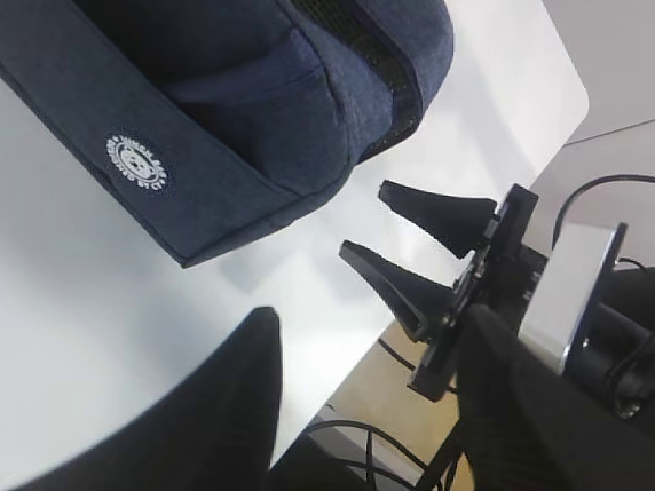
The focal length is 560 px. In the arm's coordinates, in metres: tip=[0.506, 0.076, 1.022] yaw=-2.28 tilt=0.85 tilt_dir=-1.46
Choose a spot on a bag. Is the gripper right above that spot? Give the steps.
Bag: pixel (223, 90)
Where the gripper would land: (81, 334)
Offset right in the image ≈ 0.010 m
Offset up in the image ≈ 0.102 m
Image right, in the arm's axes = (cos(yaw), sin(yaw)) = (cos(-2.28), sin(-2.28)) = (-0.651, -0.759)
Image up, in the arm's axes = (-sin(yaw), cos(yaw)) = (0.759, -0.651)
Move = offset right × image right + offset up × image up = 0.010 × (-0.651, -0.759) + 0.102 × (0.759, -0.651) = (0.071, -0.074) m
New position = tip + move = (0.506, 0.076) + (0.071, -0.074) = (0.577, 0.002) m
Distance to move = √(0.071² + (-0.074)²) = 0.103 m
Lined up (within 0.02 m)? 0.103 ≥ 0.02, so no
